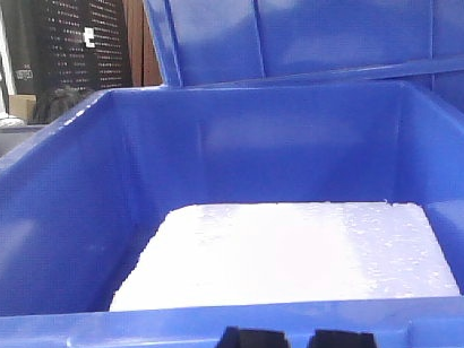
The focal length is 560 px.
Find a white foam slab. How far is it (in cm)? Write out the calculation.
Pixel: (289, 254)
Edge pixels: (138, 258), (439, 245)
Size in the image = sqrt((439 - 138)**2 + (258 - 245)**2) = 301 px
Physical size ~ 24.2 cm
Depth = focal length * physical size / size in the image = 560 * 24.2 / 301 = 45.0 cm
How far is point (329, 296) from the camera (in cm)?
38.7
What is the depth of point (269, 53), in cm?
62.1
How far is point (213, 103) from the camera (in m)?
0.625
